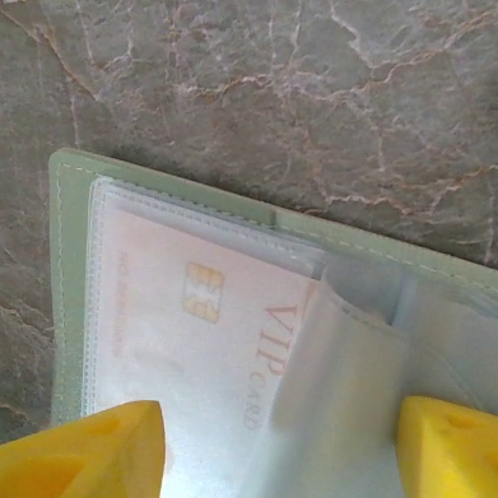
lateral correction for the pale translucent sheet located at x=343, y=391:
right
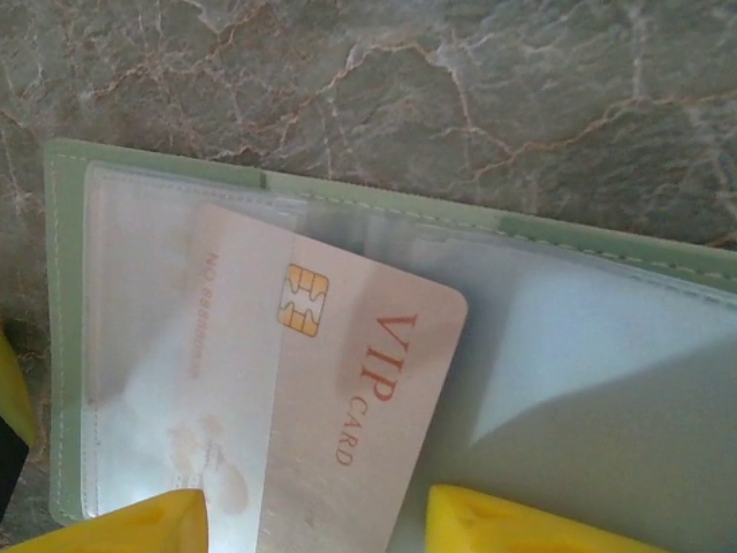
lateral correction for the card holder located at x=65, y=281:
left
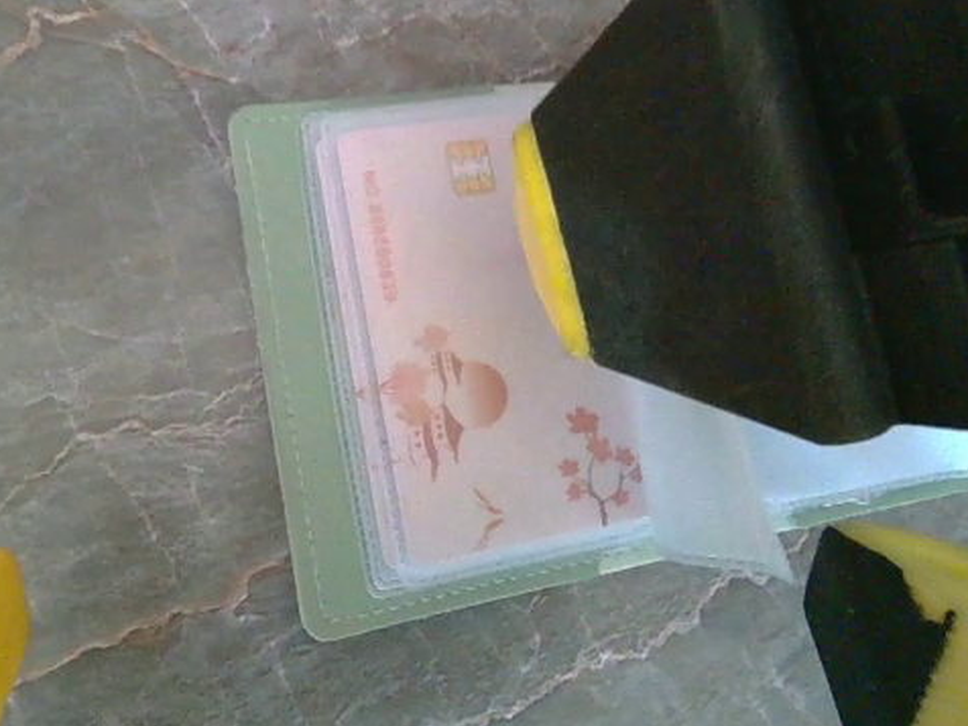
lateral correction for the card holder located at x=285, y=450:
left
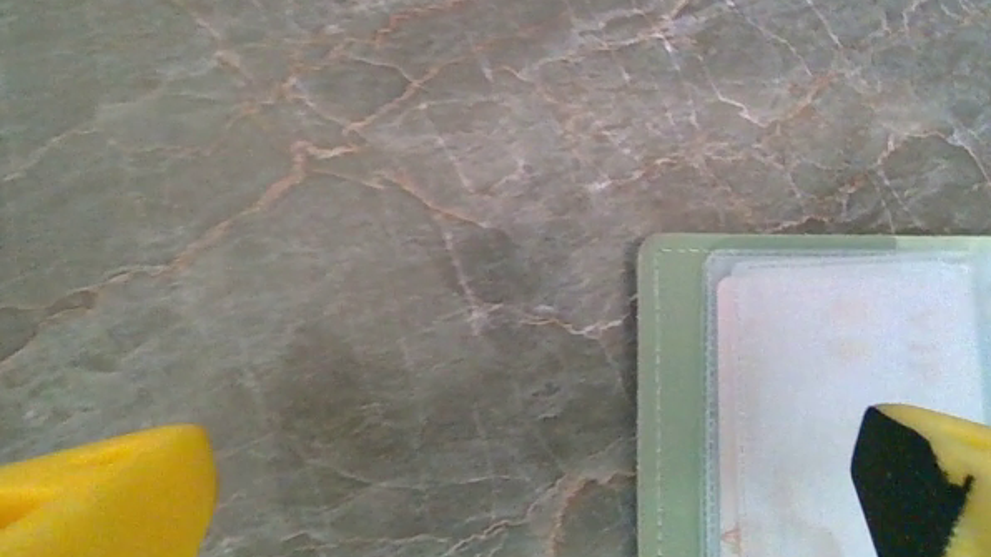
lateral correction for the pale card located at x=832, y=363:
right
